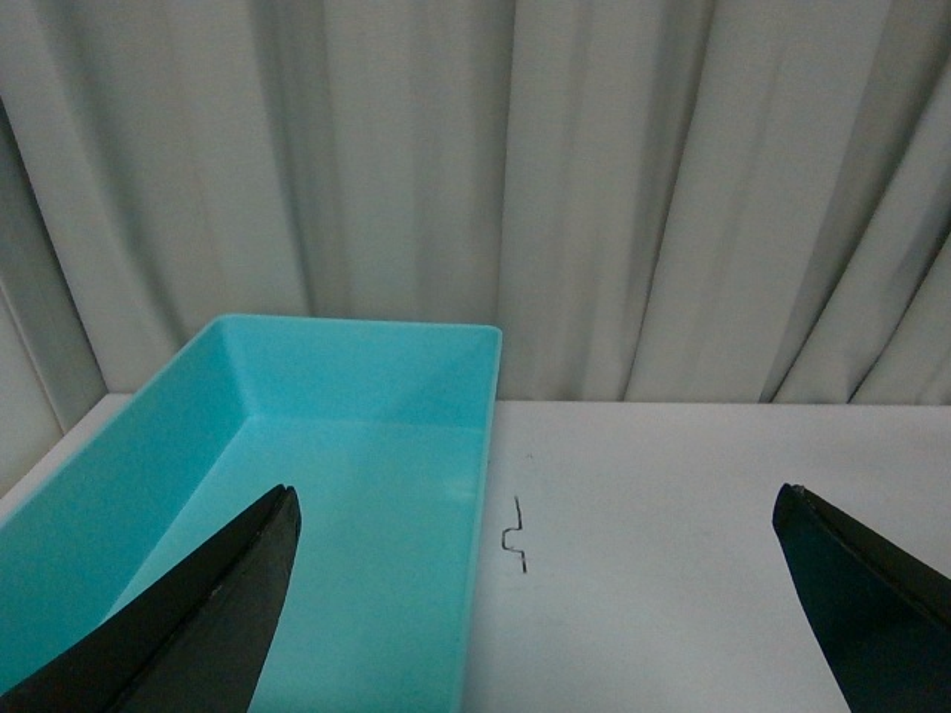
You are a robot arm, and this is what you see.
- Wrist camera up/down from the gripper axis toward the small dark squiggle near (507, 531): down
- the small dark squiggle near (507, 531) approach depth from the jaw tips (cm): 24
